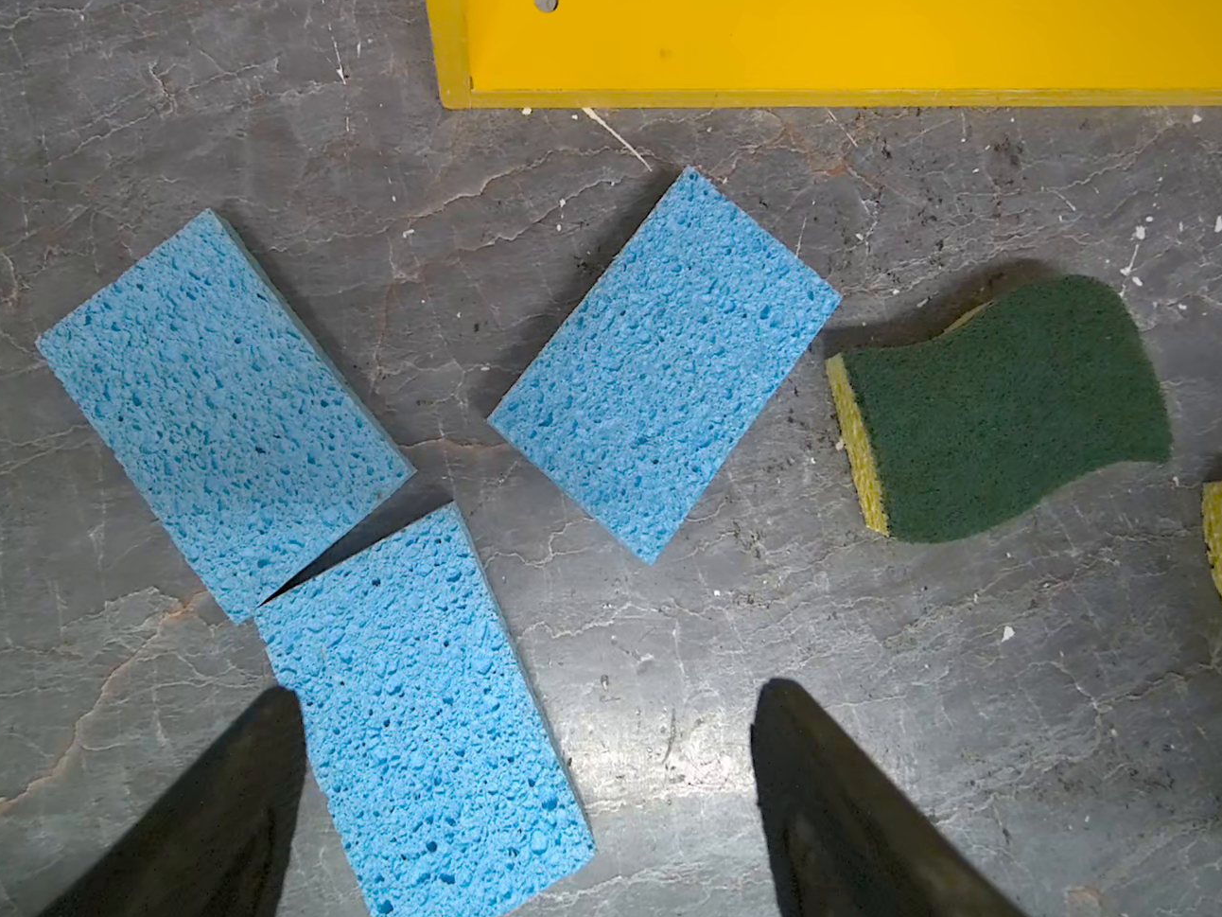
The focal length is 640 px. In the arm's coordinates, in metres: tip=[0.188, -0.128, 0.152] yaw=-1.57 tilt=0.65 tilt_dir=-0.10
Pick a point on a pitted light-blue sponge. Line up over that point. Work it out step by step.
Pitted light-blue sponge: pixel (258, 457)
Spot straight below the gripper: (501, 592)
Gap right in the image ≈ -0.086 m
Gap up in the image ≈ 0.046 m
Image right, in the arm's axes = (cos(yaw), sin(yaw)) = (cos(-1.57), sin(-1.57)) = (0.001, -1.000)
Image up, in the arm's axes = (-sin(yaw), cos(yaw)) = (1.000, 0.001)
Move = gap right * image right + gap up * image up = -0.086 * (0.001, -1.000) + 0.046 * (1.000, 0.001) = (0.046, 0.086) m
New position = tip + move = (0.188, -0.128) + (0.046, 0.086) = (0.234, -0.042) m
Distance to move = sqrt(0.046^2 + 0.086^2) = 0.098 m
Lined up to begin with (within 0.02 m)? 0.098 >= 0.02, so no
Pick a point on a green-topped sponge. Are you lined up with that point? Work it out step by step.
Green-topped sponge: pixel (983, 414)
Spot straight below the gripper: (501, 592)
Gap right in the image ≈ 0.172 m
Gap up in the image ≈ 0.059 m
Image right, in the arm's axes = (cos(yaw), sin(yaw)) = (cos(-1.57), sin(-1.57)) = (0.001, -1.000)
Image up, in the arm's axes = (-sin(yaw), cos(yaw)) = (1.000, 0.001)
Move = gap right * image right + gap up * image up = 0.172 * (0.001, -1.000) + 0.059 * (1.000, 0.001) = (0.059, -0.172) m
New position = tip + move = (0.188, -0.128) + (0.059, -0.172) = (0.247, -0.300) m
Distance to move = sqrt(0.059^2 + (-0.172)^2) = 0.182 m
Lined up (within 0.02 m)? 0.182 >= 0.02, so no
